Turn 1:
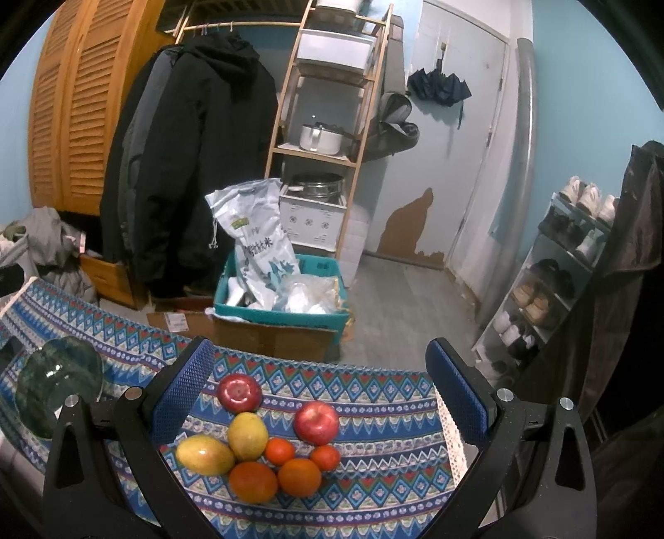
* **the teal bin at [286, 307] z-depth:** 26.0 inches
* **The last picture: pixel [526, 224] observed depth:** 42.9 inches
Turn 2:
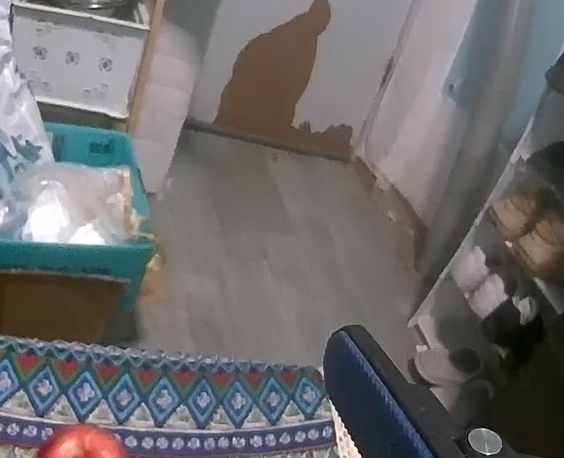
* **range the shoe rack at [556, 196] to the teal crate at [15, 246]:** 40.7 inches
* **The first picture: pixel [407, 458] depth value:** 12.8 inches
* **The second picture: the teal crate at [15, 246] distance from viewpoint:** 21.5 inches
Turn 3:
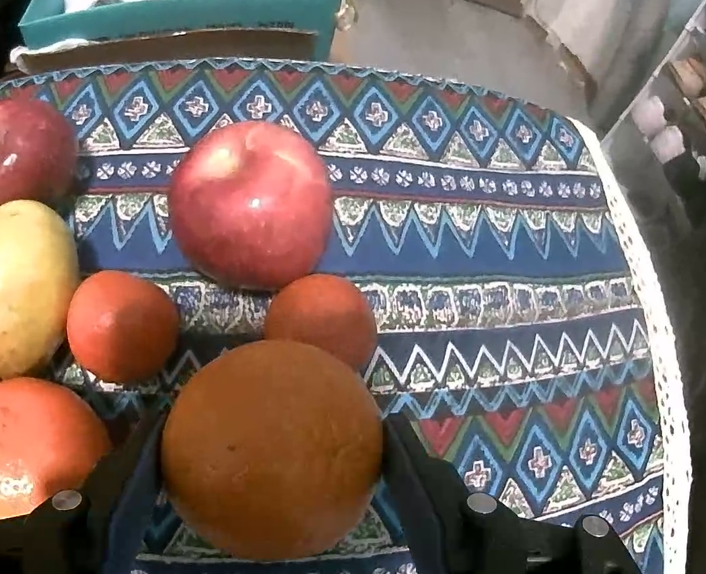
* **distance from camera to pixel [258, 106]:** 8.9 inches
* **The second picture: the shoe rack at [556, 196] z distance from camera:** 40.2 inches
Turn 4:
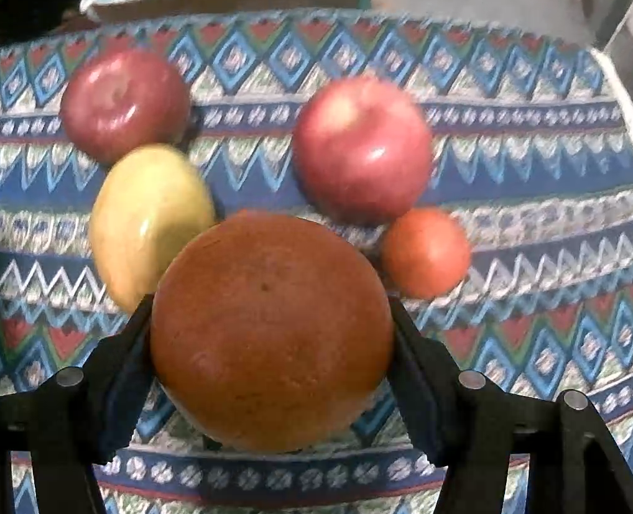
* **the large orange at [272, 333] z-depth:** 3.1 inches
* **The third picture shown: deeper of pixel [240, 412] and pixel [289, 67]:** Pixel [289, 67]
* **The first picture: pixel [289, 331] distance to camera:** 25.7 inches
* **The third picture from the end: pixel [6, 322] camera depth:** 24.5 inches
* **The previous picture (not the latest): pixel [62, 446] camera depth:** 4.0 inches
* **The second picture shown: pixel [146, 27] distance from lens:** 29.0 inches
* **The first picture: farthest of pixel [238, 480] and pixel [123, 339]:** Pixel [123, 339]
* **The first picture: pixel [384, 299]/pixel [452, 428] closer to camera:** Pixel [452, 428]
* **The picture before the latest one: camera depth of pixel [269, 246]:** 5.9 inches
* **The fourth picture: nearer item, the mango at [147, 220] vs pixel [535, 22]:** The mango at [147, 220]
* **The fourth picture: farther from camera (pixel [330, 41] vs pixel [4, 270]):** Pixel [330, 41]
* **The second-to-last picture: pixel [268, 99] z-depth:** 8.9 inches
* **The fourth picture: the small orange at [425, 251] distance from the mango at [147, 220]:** 4.8 inches
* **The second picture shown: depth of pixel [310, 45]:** 67.6 inches
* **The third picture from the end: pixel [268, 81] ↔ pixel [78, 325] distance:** 50.4 inches
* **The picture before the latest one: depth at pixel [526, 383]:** 7.9 inches
